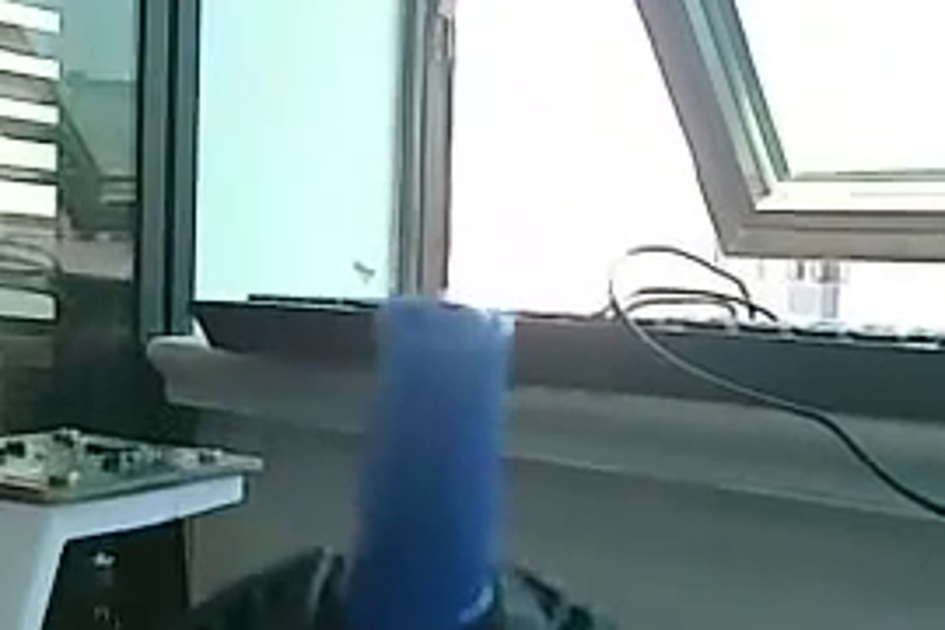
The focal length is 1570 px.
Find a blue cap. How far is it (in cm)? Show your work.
Pixel: (425, 572)
Edge pixels: (365, 485), (497, 502)
Size in the image = sqrt((497 - 365)^2 + (502 - 485)^2) = 133 px
True size ≈ 1.0 cm
Depth = focal length * true size / size in the image = 1570 * 1.0 / 133 = 11.8 cm
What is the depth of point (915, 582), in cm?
48.8
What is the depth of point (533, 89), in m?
0.859
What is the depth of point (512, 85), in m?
0.854
